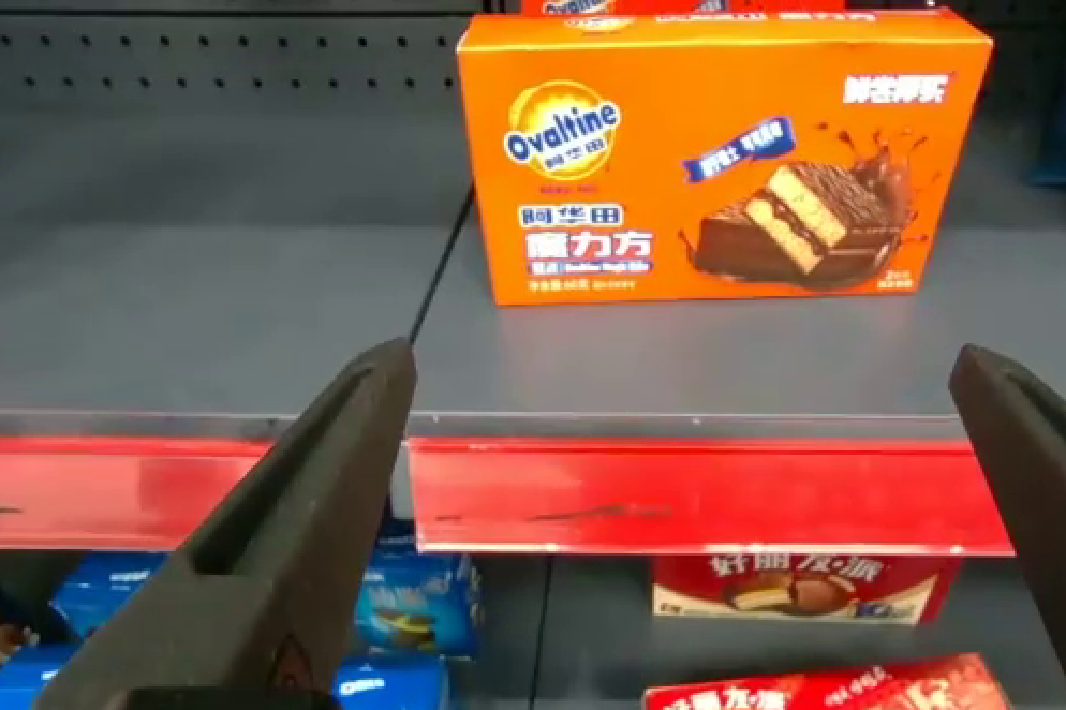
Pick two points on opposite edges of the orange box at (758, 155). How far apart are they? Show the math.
Actual size ≈ 21.2 cm
Endpoints: (472, 160), (956, 153)
Apparent size = √((956 - 472)² + (160 - 153)²) = 484 px
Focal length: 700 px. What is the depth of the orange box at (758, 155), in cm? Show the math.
Distance = focal length · actual size / apparent size = 700 · 21.2 / 484 = 30.7 cm
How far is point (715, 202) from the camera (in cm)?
31.6
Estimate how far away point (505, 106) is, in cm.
28.4
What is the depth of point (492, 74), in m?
0.275
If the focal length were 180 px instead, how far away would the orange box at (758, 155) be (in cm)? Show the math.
Distance = focal length · actual size / apparent size = 180 · 21.2 / 484 = 7.9 cm
